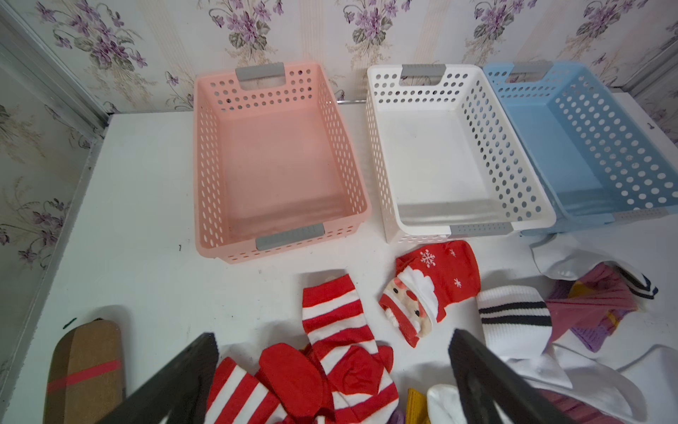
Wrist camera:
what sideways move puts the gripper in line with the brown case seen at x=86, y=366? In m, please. Left 0.265 metres
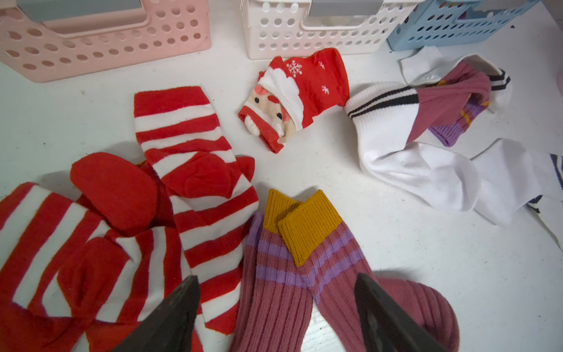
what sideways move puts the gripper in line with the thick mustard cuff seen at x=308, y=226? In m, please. Right 0.030 metres
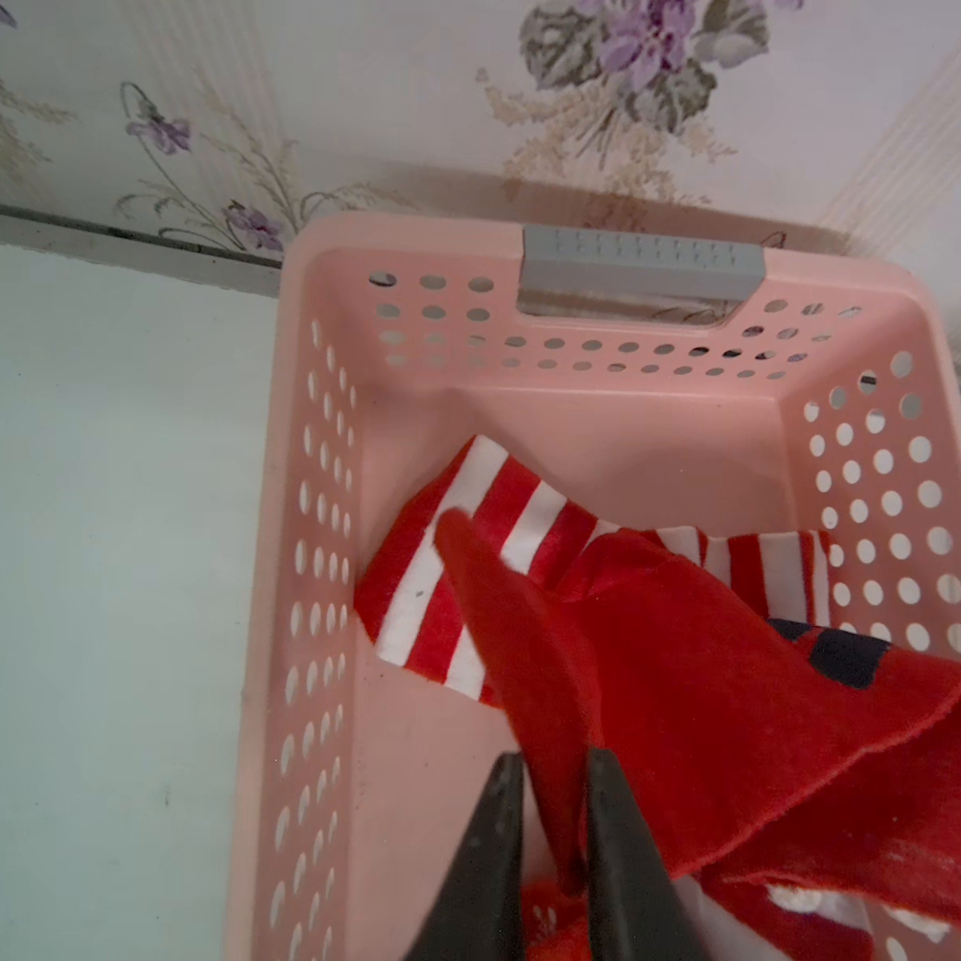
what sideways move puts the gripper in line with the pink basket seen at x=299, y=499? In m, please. Left 0.067 metres
